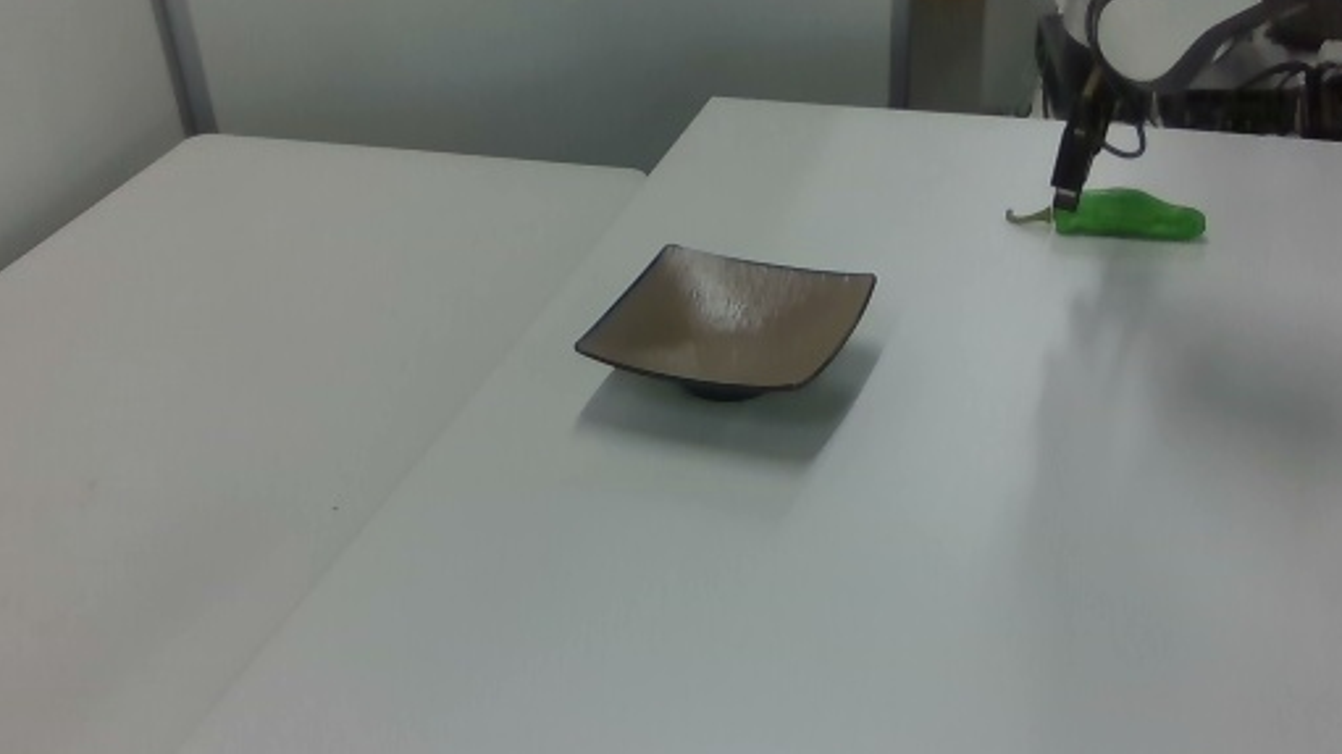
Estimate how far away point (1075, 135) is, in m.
1.361
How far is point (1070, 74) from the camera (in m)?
1.362
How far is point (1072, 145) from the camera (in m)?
1.369
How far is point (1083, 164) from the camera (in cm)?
137.7
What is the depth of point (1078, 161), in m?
1.377
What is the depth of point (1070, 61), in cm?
135.3
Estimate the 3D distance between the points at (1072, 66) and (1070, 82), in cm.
1.7
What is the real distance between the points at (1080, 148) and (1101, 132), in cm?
4.2
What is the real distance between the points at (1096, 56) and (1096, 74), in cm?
1.7
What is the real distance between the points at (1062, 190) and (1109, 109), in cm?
8.0
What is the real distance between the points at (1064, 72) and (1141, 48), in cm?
21.0
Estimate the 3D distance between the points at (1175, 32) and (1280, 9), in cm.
7.6
